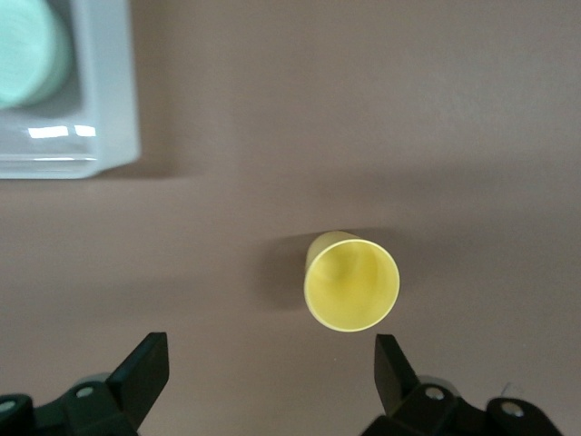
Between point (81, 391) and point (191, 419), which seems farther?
point (191, 419)

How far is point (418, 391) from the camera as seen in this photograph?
0.350 ft

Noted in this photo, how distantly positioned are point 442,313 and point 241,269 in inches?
8.69

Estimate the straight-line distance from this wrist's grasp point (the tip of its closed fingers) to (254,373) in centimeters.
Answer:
24.1

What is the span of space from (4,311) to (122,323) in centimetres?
11.5

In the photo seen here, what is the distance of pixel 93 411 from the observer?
0.318 feet

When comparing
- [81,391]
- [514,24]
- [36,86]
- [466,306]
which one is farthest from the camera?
[466,306]

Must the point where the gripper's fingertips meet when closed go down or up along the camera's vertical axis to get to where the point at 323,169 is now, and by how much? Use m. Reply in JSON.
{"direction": "up", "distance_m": 0.113}

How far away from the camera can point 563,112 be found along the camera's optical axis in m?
0.345

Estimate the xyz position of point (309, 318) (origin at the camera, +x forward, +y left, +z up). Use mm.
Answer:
(371, -17, -102)

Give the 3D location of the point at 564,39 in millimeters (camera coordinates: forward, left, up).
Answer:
(331, -256, 173)

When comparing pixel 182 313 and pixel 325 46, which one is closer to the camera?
pixel 325 46

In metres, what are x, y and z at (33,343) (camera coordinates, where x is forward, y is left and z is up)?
(0.359, 0.268, -0.126)

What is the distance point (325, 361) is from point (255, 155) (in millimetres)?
232

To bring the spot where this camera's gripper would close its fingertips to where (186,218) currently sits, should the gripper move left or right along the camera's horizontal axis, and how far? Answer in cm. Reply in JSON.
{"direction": "left", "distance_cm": 9.4}

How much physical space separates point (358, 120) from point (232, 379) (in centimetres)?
29.9

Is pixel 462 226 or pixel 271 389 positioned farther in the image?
pixel 271 389

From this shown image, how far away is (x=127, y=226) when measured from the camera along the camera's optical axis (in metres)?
0.342

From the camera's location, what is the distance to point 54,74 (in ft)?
0.971

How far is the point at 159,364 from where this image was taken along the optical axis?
143 millimetres

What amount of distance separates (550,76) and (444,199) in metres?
0.153

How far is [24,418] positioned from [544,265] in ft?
1.451

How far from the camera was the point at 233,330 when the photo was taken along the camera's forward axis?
1.210 ft

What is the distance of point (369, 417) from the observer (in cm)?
39.9

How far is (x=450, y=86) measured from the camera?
33.4 cm

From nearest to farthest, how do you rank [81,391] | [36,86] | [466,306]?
[81,391], [36,86], [466,306]

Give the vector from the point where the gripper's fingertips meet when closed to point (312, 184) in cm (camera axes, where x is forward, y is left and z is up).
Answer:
(18.0, -2.9, 9.8)
